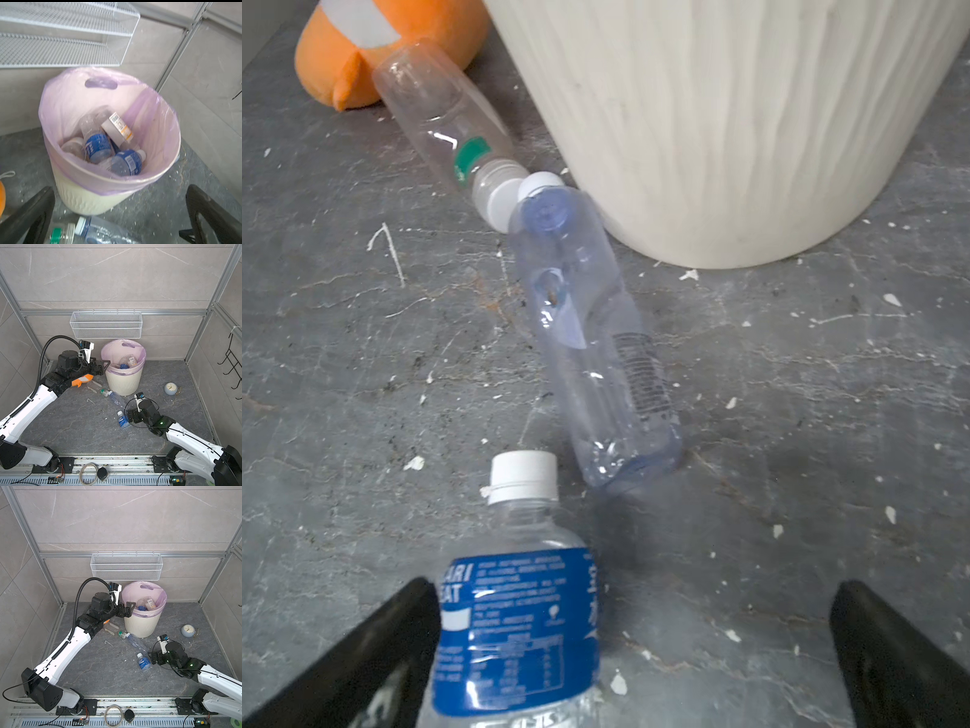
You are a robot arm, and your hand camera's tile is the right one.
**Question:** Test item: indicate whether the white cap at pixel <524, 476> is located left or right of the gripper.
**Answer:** I'm going with left.

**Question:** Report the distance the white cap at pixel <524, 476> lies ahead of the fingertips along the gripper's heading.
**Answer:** 0.079 m.

